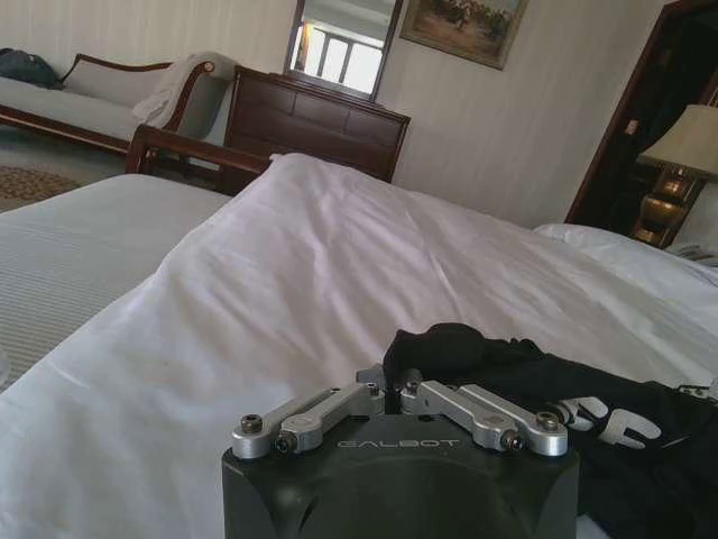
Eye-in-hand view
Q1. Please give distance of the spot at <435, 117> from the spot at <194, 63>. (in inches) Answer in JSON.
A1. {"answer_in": 68.2}

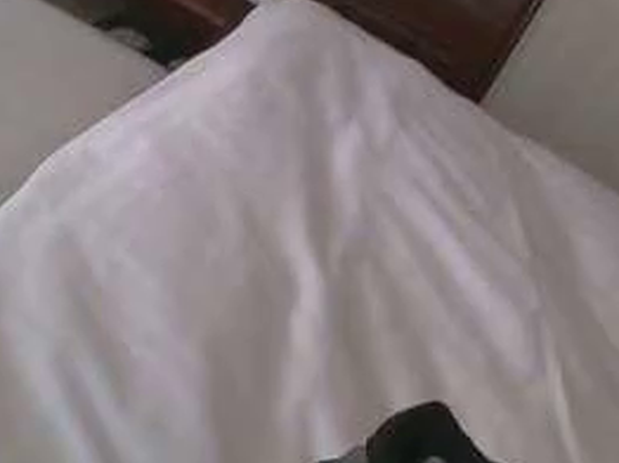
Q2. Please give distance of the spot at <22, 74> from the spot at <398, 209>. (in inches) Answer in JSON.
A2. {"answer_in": 22.2}

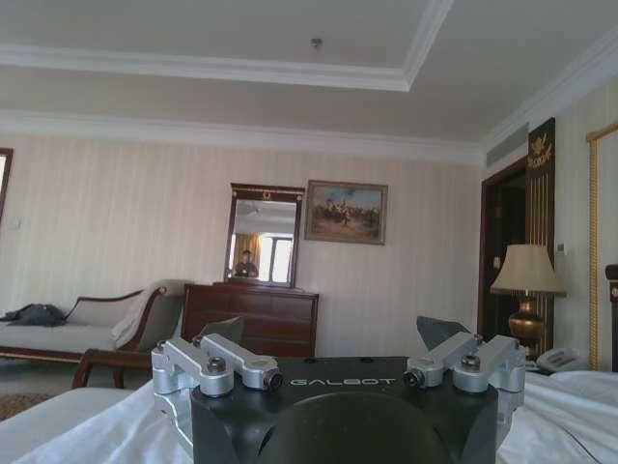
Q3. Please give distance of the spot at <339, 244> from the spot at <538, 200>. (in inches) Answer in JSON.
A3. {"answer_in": 68.4}

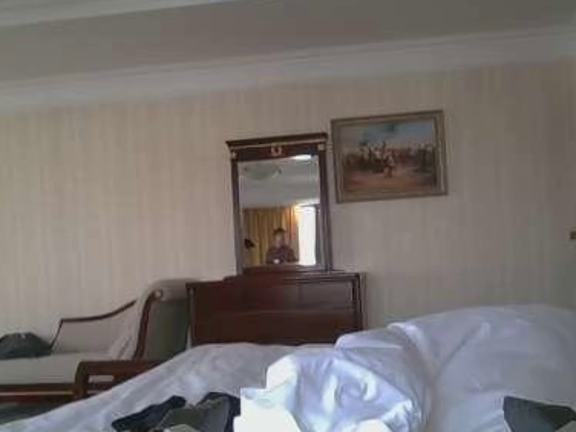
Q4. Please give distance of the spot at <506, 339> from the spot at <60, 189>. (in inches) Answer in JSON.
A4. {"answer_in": 166.4}

